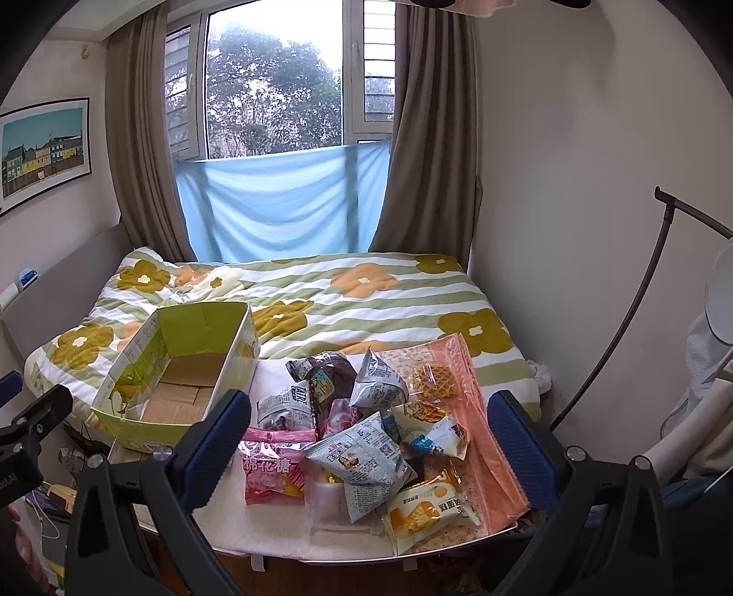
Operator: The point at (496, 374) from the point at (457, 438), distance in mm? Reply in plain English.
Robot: Just about 477mm.
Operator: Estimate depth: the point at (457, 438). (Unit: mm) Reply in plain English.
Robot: Its depth is about 333mm.
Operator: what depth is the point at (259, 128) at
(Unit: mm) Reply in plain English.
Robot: The depth is 1330mm.
